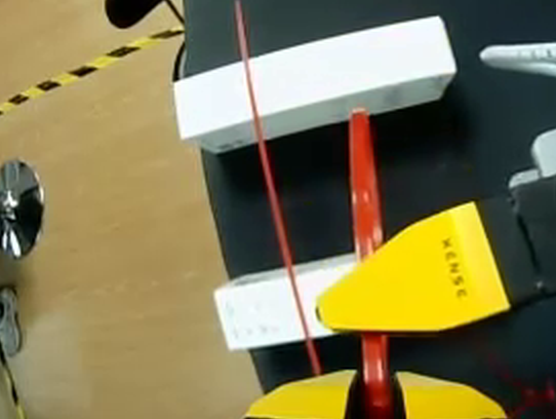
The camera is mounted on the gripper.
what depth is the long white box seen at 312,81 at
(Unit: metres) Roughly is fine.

0.40 metres.

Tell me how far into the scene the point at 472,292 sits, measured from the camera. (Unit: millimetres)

88 millimetres.

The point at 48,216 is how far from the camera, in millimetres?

1514 millimetres.

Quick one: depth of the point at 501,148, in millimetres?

465 millimetres.

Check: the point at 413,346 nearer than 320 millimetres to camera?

No.

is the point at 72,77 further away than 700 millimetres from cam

Yes.

